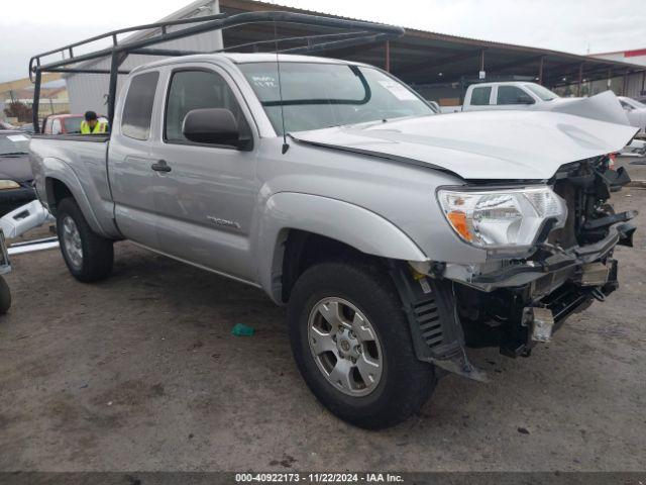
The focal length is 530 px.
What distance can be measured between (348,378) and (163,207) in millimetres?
1918

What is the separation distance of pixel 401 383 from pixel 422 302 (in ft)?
1.27

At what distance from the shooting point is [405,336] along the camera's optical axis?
7.80 feet

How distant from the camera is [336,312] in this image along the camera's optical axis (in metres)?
2.68

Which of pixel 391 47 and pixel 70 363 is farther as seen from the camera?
pixel 391 47

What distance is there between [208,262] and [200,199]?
44 centimetres

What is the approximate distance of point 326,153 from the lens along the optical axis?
2.66 metres

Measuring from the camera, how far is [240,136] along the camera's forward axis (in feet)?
10.1

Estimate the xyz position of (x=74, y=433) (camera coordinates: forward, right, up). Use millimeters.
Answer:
(2809, -1308, -1006)

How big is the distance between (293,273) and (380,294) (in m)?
0.74

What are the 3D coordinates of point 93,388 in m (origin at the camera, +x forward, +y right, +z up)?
(3.25, -1.40, -0.89)

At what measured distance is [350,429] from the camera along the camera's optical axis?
9.04 ft

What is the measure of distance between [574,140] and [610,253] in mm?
702

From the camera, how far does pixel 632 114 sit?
16.3 m

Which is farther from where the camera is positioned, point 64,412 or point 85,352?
point 85,352

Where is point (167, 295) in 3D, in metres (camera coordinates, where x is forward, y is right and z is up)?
(4.86, -1.42, -0.48)

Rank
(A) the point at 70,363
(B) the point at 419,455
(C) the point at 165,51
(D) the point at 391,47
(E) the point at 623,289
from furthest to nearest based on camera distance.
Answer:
(D) the point at 391,47 > (C) the point at 165,51 > (E) the point at 623,289 > (A) the point at 70,363 > (B) the point at 419,455

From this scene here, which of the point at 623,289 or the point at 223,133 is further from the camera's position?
the point at 623,289

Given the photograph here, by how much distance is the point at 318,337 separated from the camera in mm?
2820

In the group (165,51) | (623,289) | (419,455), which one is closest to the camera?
(419,455)

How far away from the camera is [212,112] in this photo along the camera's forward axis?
287 centimetres

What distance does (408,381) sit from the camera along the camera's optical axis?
2.42 meters

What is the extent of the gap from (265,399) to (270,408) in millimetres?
102
